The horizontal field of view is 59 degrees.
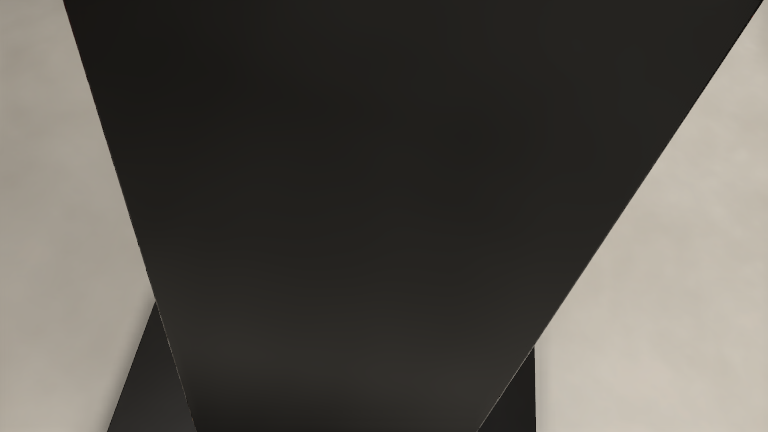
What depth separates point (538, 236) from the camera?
0.304 metres

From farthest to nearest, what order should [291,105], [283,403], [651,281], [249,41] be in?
[651,281] > [283,403] > [291,105] > [249,41]

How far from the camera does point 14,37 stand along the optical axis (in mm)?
1318

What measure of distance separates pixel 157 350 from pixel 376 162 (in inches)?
29.26

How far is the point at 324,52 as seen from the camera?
0.772 feet

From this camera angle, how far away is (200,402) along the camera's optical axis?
519mm

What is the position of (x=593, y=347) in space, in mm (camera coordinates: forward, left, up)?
(1062, -326, -205)

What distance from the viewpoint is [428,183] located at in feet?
0.932

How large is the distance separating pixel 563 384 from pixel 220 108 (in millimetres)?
875

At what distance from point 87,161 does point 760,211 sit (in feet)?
3.991

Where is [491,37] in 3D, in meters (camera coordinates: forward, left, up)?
(0.222, -0.035, 0.058)

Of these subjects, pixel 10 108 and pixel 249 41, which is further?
pixel 10 108

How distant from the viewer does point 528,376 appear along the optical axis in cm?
96.5

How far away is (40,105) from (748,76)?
1.457m

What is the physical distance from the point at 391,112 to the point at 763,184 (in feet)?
4.230

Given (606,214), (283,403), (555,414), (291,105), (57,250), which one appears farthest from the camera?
(57,250)

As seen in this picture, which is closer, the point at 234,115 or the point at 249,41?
the point at 249,41

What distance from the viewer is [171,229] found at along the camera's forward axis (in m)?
0.334

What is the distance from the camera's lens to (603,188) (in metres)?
0.274

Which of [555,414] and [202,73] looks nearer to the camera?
[202,73]

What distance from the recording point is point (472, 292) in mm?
348

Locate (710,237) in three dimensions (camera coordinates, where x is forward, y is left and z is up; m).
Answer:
(1.222, -0.585, -0.039)

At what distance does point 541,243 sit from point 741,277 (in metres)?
1.030
